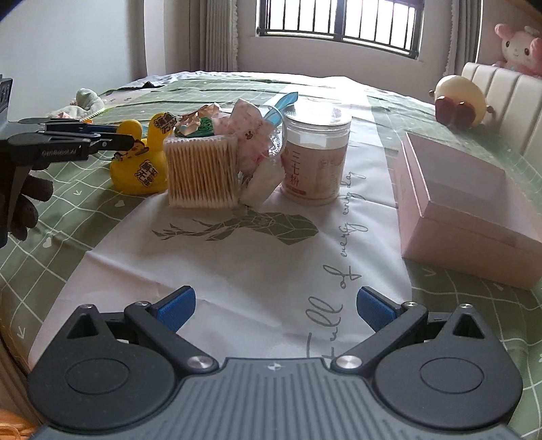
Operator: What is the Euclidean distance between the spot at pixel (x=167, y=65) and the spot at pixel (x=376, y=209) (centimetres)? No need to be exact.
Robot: 214 centimetres
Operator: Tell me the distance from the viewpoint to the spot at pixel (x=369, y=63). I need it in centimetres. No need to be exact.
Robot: 165 centimetres
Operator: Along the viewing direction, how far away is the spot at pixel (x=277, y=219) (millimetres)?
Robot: 258 millimetres
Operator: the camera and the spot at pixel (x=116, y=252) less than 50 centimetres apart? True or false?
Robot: true
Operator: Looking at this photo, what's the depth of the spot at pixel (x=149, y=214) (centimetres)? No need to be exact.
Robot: 26 centimetres
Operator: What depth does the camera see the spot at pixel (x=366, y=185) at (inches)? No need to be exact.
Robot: 13 inches
